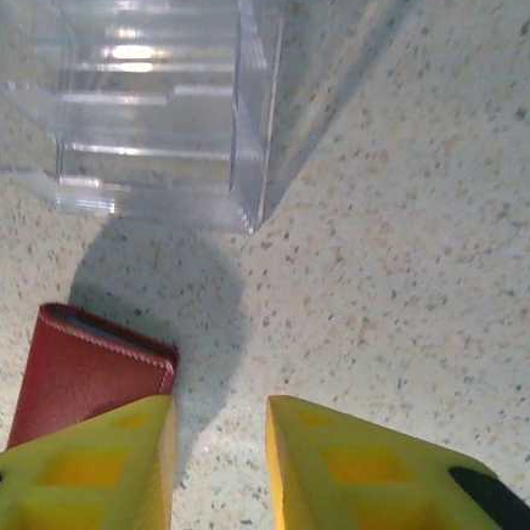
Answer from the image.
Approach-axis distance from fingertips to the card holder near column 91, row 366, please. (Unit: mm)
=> 102 millimeters
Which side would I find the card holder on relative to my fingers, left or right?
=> Left
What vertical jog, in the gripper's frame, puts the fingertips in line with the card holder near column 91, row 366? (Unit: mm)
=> Down by 75 millimeters
